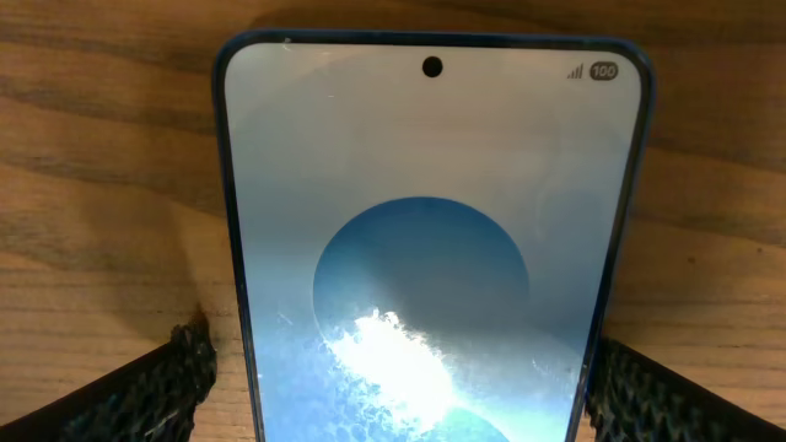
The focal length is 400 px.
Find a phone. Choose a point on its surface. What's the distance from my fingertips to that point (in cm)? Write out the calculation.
Where the fingertips would meet: at (392, 362), depth ≈ 9.5 cm
Phone: at (432, 151), depth ≈ 6.7 cm
Ahead = object depth - fingertip depth = 6.7 - 9.5 = -2.8 cm
Right of the fingertips ≈ 0.7 cm
Down from the fingertips ≈ -4.5 cm
Total distance = sqrt(ahead^2 + right^2 + down^2) = sqrt((-2.8)^2 + 0.7^2 + (-4.5)^2) = 5.3 cm
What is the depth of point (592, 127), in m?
0.066
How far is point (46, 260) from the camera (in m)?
0.086
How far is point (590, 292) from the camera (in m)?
0.077
